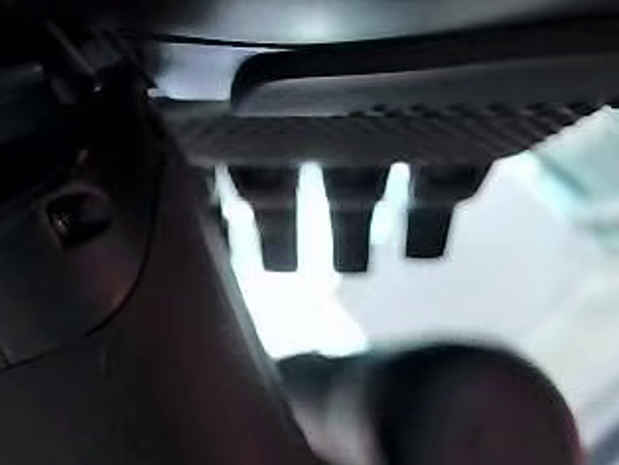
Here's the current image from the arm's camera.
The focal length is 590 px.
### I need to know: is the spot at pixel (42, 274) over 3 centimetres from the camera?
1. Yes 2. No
1

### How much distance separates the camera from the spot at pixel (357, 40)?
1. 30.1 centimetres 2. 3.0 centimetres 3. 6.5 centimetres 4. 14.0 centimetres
3

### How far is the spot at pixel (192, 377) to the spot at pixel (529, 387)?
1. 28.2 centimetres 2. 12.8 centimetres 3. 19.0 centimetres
2

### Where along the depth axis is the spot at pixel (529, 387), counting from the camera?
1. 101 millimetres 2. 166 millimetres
2

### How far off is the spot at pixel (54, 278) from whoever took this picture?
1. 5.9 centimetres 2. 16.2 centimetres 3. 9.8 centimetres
1

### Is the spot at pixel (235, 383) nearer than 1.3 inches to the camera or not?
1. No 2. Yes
1

